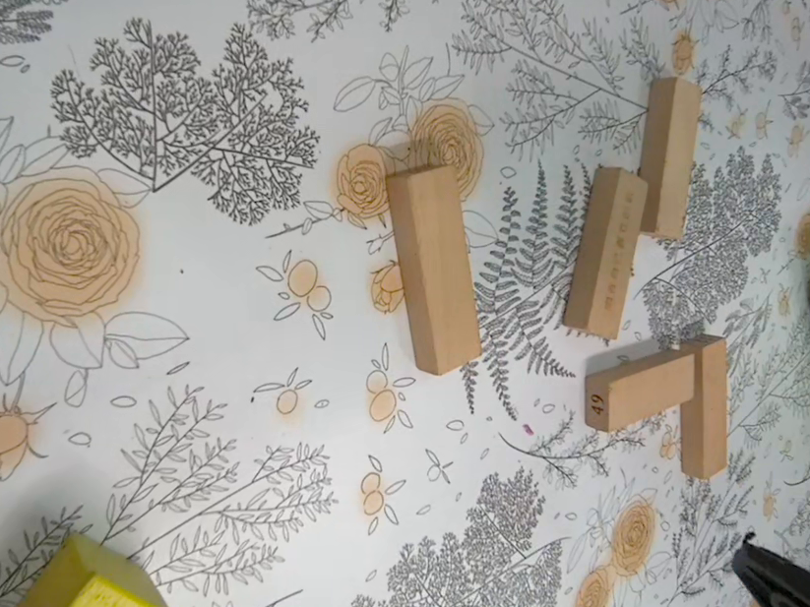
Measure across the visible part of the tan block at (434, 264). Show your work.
Real span: about 7.6 cm
Opposite edges: (419, 169), (452, 370)
Span in pixels = sqrt((452 - 419)^2 + (370 - 169)^2) = 204 px
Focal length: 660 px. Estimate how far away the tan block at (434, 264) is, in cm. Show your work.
Distance = focal length * real span / span in pixels = 660 * 7.6 / 204 = 24.6 cm
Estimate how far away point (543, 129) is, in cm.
30.2
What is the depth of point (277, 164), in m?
0.230
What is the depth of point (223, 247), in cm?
22.1
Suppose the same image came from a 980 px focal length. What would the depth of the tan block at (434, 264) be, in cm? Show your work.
Distance = focal length * real span / span in pixels = 980 * 7.6 / 204 = 36.5 cm
